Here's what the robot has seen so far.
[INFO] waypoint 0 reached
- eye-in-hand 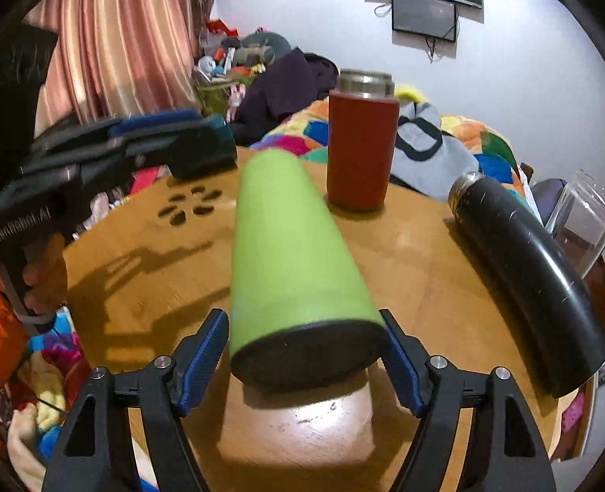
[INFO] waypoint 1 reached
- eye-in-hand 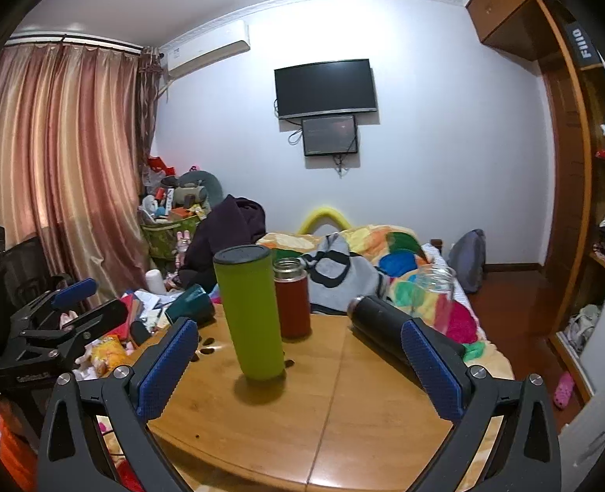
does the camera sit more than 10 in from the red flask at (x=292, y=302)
yes
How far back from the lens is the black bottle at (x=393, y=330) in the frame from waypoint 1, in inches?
11.9
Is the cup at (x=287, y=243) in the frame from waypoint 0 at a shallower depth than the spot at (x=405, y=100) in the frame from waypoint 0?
yes
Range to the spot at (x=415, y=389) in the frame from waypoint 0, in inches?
2.4
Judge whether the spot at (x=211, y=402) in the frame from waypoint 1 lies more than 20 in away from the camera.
no
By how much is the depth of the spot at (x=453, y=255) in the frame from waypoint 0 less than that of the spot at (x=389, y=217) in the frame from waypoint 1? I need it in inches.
63.2
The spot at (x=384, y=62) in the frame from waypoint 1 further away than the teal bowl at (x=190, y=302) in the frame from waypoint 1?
yes
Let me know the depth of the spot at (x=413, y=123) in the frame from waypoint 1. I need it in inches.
59.0
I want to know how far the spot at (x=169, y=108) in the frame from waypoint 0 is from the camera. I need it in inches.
55.0
